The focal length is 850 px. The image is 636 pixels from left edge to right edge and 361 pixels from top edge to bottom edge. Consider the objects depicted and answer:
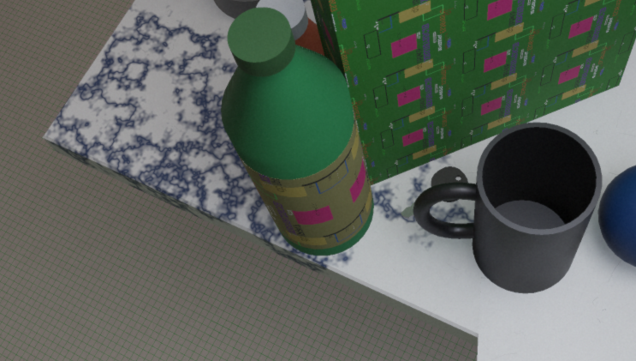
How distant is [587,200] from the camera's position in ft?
1.583

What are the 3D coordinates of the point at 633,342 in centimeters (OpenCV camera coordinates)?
(19.6, 10.1, 52.5)

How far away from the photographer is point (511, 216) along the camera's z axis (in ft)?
1.853

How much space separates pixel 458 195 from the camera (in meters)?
0.478

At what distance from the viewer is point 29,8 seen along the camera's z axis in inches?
61.30

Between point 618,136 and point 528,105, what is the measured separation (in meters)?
0.069

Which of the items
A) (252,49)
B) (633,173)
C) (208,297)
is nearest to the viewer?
(252,49)

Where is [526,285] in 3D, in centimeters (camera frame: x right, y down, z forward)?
(13.1, 6.6, 53.1)

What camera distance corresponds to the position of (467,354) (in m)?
1.196

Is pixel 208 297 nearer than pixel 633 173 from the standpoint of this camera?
No

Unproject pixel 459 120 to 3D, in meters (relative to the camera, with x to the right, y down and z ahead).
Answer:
(0.092, -0.039, 0.552)

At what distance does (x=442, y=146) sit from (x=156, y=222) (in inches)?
33.38

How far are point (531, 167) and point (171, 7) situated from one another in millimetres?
323

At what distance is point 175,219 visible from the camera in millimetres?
1346

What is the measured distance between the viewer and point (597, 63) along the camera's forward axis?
55.2cm

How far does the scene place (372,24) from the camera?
422mm

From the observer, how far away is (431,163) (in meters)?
0.593

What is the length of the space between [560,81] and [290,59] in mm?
232

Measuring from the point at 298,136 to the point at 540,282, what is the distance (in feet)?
0.646

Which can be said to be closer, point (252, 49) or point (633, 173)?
point (252, 49)

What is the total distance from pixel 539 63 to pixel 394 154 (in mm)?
110

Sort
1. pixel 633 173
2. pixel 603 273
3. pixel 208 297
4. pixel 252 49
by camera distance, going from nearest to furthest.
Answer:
pixel 252 49 → pixel 633 173 → pixel 603 273 → pixel 208 297
